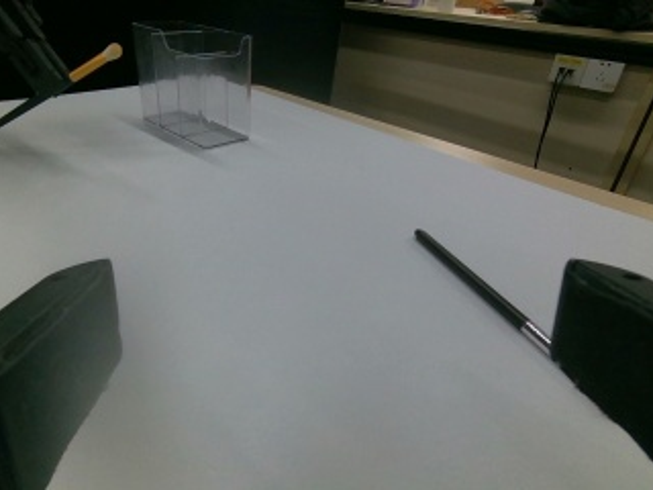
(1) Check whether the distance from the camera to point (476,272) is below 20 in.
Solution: yes
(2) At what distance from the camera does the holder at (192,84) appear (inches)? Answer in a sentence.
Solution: Looking through the camera, the holder at (192,84) is about 16 in away.
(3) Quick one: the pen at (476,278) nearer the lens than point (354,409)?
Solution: no
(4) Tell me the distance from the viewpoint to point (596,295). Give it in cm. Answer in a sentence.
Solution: The distance from the camera to point (596,295) is 7 cm.
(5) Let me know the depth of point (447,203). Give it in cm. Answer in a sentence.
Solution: The z-distance from the camera to point (447,203) is 37 cm.
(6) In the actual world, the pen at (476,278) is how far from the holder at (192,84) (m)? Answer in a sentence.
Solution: The distance separating the pen at (476,278) and the holder at (192,84) is roughly 0.30 m.
